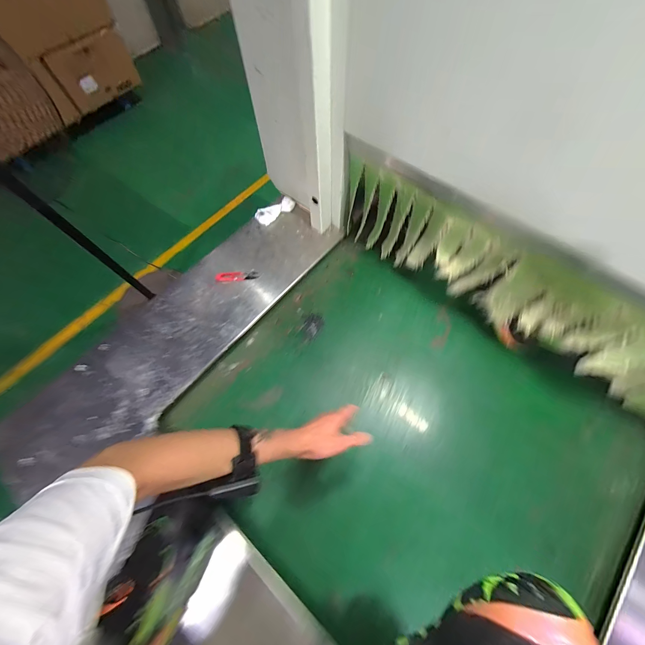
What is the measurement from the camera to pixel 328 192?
26.03 inches

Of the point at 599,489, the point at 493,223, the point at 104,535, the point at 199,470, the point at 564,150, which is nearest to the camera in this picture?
the point at 104,535

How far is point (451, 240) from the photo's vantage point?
544 millimetres

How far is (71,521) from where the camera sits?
0.22 metres

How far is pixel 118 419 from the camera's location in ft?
1.87

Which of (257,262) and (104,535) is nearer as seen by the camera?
(104,535)

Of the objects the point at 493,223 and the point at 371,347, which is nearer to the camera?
the point at 493,223

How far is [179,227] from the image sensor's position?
1.53 metres

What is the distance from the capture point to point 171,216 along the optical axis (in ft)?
4.82

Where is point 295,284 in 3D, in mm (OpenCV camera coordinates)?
(-68, -95, 701)

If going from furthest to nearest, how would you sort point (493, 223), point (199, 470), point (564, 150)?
1. point (493, 223)
2. point (564, 150)
3. point (199, 470)

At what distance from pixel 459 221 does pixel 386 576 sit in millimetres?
635

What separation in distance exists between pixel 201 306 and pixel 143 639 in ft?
1.80

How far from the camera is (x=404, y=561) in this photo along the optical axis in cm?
49.4

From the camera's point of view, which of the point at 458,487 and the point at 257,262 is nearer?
the point at 458,487

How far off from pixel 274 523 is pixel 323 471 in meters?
0.12

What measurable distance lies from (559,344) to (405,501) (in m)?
0.41

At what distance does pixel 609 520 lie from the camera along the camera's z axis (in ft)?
1.67

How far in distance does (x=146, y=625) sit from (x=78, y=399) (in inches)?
16.81

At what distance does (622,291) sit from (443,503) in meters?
0.45

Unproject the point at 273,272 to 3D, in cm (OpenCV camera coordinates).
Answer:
(-12.2, -12.6, 70.6)

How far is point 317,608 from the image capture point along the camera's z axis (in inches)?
18.56

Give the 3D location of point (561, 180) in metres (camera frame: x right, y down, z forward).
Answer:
(0.332, -0.197, 0.391)
